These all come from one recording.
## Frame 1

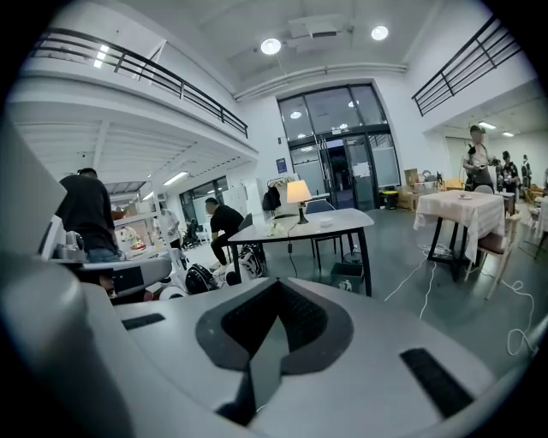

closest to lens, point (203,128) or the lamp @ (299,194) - the lamp @ (299,194)
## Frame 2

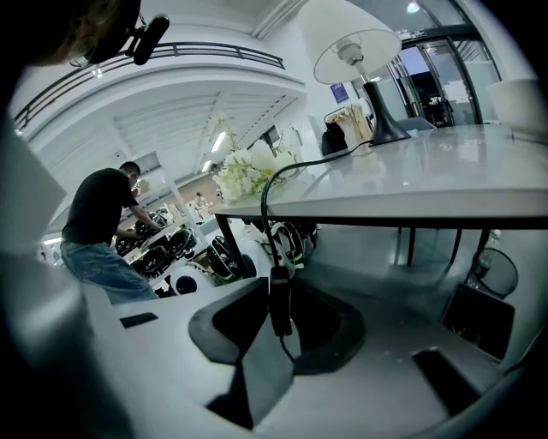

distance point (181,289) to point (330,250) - 1.32 metres
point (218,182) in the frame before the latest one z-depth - 5.08 metres
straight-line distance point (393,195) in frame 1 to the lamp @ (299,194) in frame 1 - 3.94 metres
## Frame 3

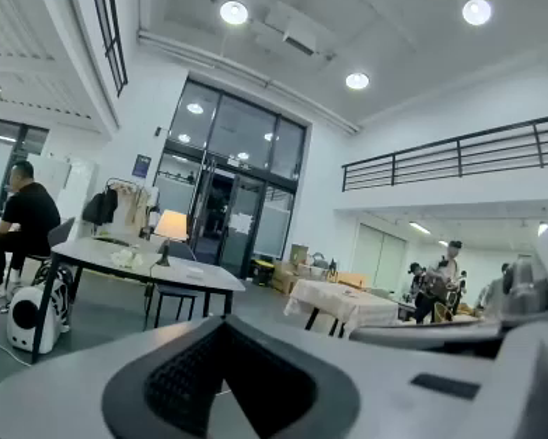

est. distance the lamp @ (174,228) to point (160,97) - 4.15 metres
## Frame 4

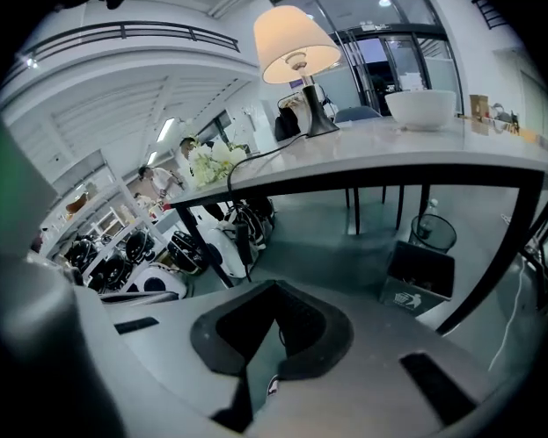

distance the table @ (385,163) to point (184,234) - 1.40 metres
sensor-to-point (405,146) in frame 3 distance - 4.73 metres
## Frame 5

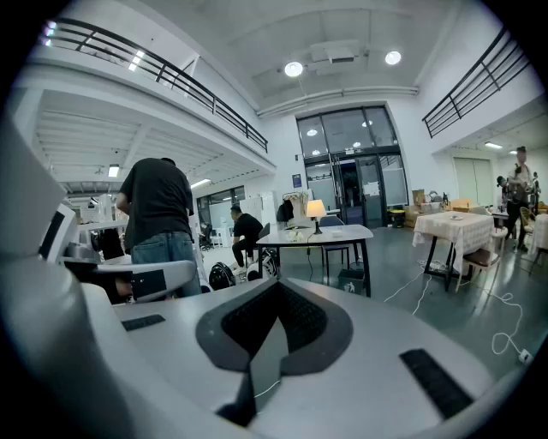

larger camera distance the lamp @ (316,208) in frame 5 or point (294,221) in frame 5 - point (294,221) in frame 5
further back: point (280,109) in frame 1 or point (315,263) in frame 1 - point (280,109) in frame 1
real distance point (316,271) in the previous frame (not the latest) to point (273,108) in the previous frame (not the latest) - 3.51 metres
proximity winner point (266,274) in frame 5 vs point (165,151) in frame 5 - point (266,274) in frame 5
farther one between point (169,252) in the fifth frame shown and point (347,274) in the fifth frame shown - point (347,274) in the fifth frame shown
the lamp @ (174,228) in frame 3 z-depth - 1.21 metres
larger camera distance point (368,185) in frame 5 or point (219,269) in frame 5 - point (368,185) in frame 5
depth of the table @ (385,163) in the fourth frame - 0.08 metres
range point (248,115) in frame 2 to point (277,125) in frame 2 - 0.92 metres
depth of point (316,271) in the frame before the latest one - 0.79 metres
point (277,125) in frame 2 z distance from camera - 3.59 metres
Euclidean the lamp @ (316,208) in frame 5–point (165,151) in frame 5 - 3.18 metres
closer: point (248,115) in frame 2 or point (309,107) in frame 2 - point (309,107) in frame 2
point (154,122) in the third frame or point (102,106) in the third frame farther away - point (154,122) in the third frame
